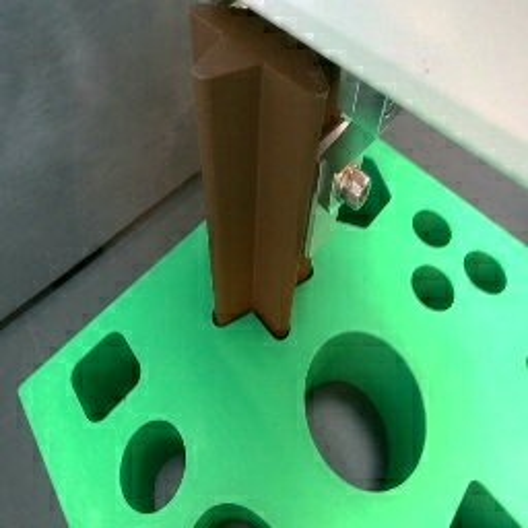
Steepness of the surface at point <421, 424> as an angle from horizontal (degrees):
85
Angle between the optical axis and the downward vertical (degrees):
37
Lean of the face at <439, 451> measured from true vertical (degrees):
89
